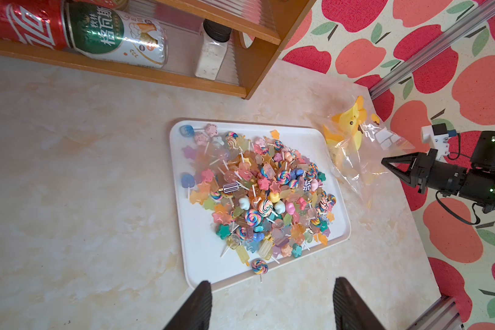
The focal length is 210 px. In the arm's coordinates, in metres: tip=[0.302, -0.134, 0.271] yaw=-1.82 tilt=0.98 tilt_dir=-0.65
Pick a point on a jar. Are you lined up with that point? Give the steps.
Jar: at (215, 34)
Where the gripper would land if it went straight down: (180, 274)
Error right in the picture ≈ -0.019 m (measured parallel to the ground, though from here the point appears right of the landing spot)
Error up in the picture ≈ 0.320 m
Picture right, in the arm's axes = (cos(yaw), sin(yaw)) = (cos(-1.82), sin(-1.82)) = (-0.247, -0.969)
Picture up, in the arm's axes = (-sin(yaw), cos(yaw)) = (0.969, -0.247)
Move = error right × picture right + error up × picture up = -0.019 × (-0.247, -0.969) + 0.320 × (0.969, -0.247) = (0.315, -0.061) m
Target = tip + move = (0.302, -0.134) + (0.315, -0.061) = (0.617, -0.195) m
Length of the move = √(0.315² + (-0.061)²) = 0.321 m
Lined up (within 0.02 m)? 0.321 ≥ 0.02, so no
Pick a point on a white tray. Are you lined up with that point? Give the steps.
White tray: at (223, 271)
Where the gripper would land if it went straight down: (180, 274)
Error right in the picture ≈ 0.063 m
Error up in the picture ≈ 0.004 m
Picture right, in the arm's axes = (cos(yaw), sin(yaw)) = (cos(-1.82), sin(-1.82)) = (-0.247, -0.969)
Picture up, in the arm's axes = (-sin(yaw), cos(yaw)) = (0.969, -0.247)
Move = error right × picture right + error up × picture up = 0.063 × (-0.247, -0.969) + 0.004 × (0.969, -0.247) = (-0.012, -0.062) m
Target = tip + move = (0.302, -0.134) + (-0.012, -0.062) = (0.290, -0.196) m
Length of the move = √((-0.012)² + (-0.062)²) = 0.063 m
Lined up (within 0.02 m)? 0.063 ≥ 0.02, so no
